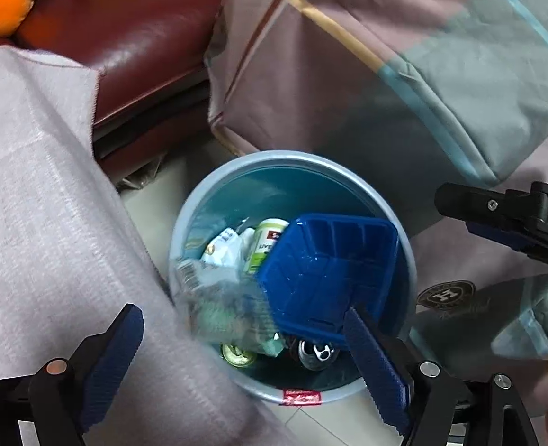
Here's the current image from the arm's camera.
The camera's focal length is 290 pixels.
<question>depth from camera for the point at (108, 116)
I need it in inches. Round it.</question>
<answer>14</answer>
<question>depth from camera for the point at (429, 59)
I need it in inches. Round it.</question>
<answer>9</answer>
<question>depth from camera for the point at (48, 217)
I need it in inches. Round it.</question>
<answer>5</answer>
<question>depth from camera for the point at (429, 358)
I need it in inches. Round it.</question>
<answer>15</answer>
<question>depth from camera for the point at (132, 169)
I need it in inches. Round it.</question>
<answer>22</answer>
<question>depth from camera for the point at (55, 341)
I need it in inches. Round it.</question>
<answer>4</answer>
